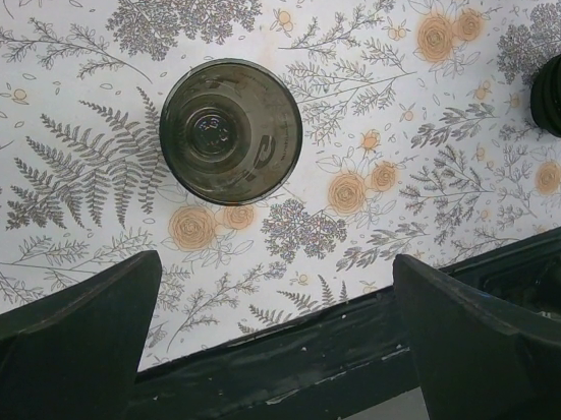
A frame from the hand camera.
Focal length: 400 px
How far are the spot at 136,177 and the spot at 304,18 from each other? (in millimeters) 194 mm
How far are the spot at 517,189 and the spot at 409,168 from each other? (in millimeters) 150 mm
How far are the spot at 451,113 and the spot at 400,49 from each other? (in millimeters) 86 mm
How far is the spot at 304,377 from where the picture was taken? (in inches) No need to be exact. 16 in
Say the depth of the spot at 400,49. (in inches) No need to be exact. 15 in
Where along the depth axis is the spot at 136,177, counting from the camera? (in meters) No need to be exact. 0.32 m
